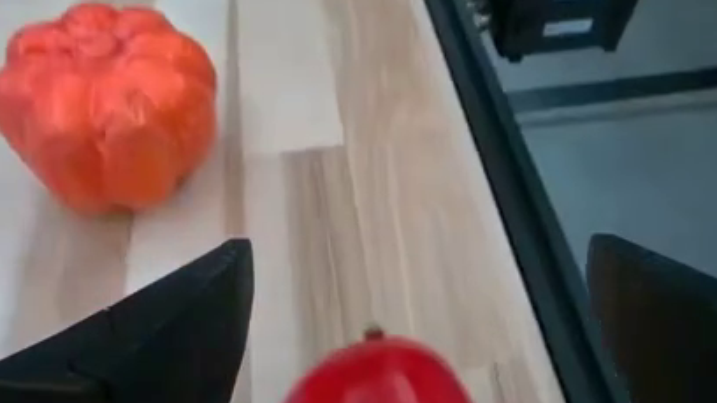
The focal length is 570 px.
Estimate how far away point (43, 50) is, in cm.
20.0
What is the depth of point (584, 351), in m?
0.19
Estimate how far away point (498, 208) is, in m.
0.23
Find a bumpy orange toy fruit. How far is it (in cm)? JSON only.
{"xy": [106, 80], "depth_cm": 19.2}
